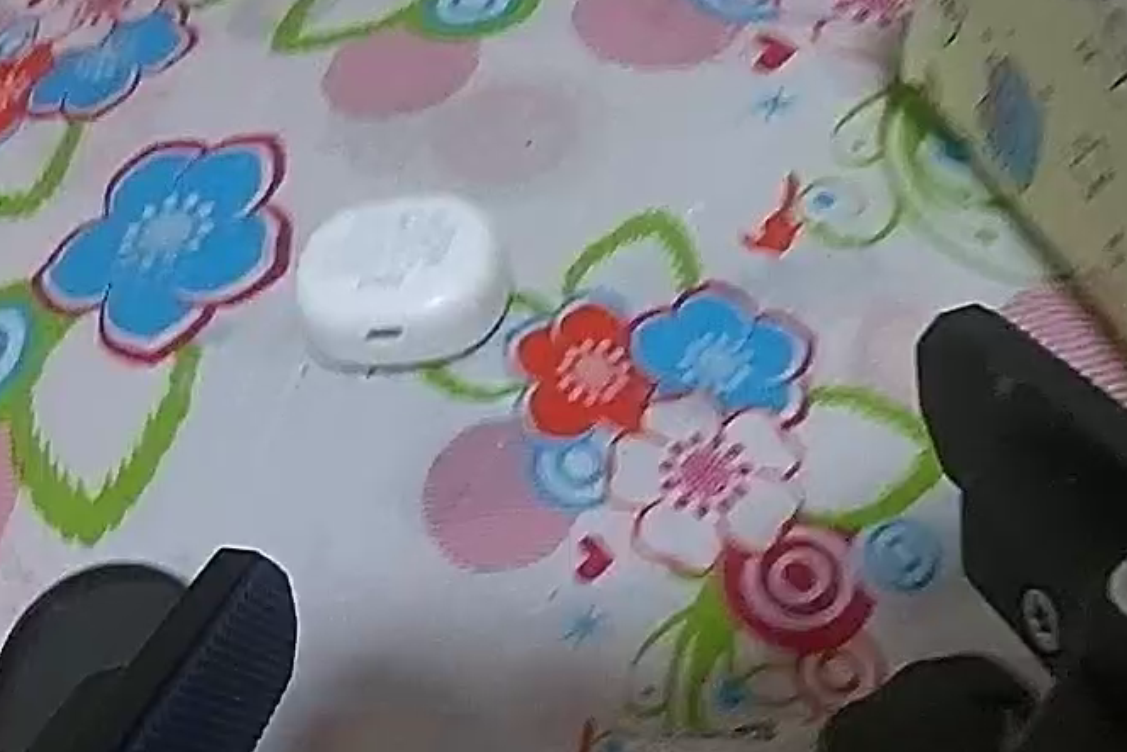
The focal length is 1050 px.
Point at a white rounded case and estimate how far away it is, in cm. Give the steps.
Pixel: (398, 284)
Edge pixels: (297, 308), (506, 262)
Apparent size = sqrt((506 - 297)**2 + (308 - 262)**2) = 214 px
Real size ~ 5.1 cm
Distance = focal length * real size / apparent size = 1050 * 5.1 / 214 = 25.0 cm
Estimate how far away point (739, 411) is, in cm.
22.8
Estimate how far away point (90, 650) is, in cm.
16.7
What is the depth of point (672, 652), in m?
0.19
